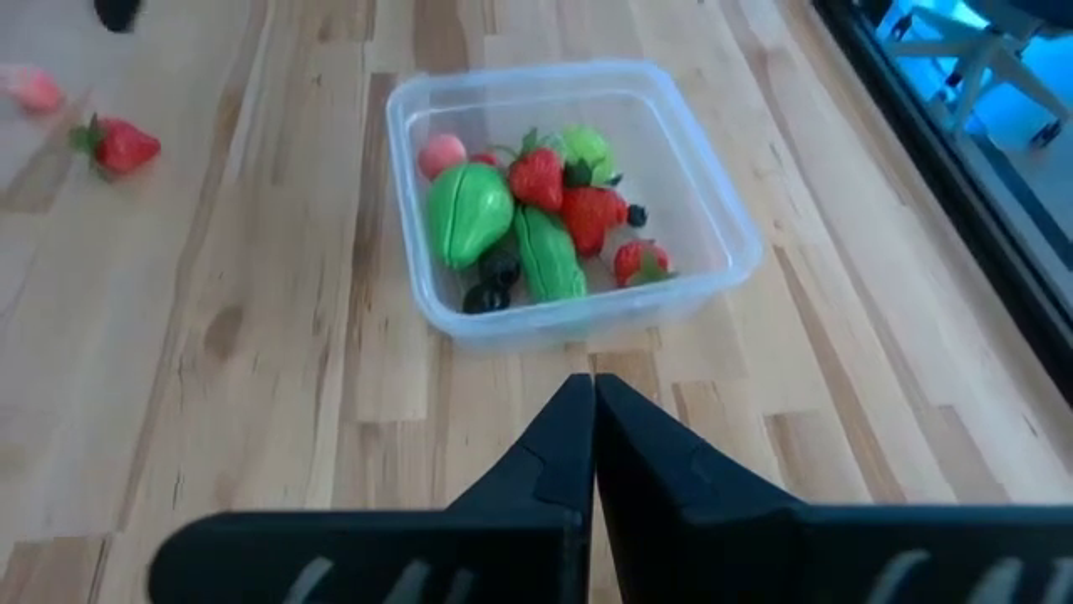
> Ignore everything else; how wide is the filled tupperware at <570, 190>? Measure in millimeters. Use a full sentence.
The true width of the filled tupperware at <570, 190> is 172 mm.
